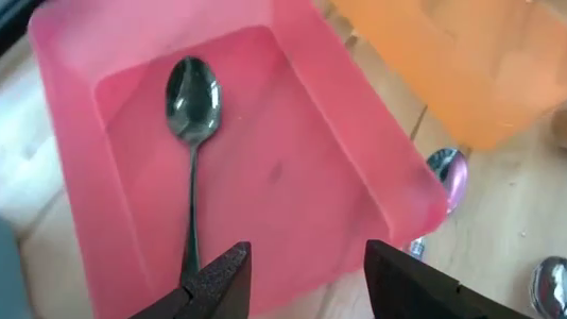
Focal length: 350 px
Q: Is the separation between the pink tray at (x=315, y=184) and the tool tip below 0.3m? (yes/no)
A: Yes
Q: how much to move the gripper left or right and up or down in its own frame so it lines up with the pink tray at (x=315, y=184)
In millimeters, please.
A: Go 18mm to the right and 25mm down.
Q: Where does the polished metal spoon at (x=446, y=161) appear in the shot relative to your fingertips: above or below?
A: In the shot, the polished metal spoon at (x=446, y=161) is above the fingertips.
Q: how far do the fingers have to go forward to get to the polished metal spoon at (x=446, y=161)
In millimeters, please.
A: Something like 136mm.
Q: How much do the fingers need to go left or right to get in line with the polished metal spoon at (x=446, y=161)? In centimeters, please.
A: Just about 10.7cm to the right.
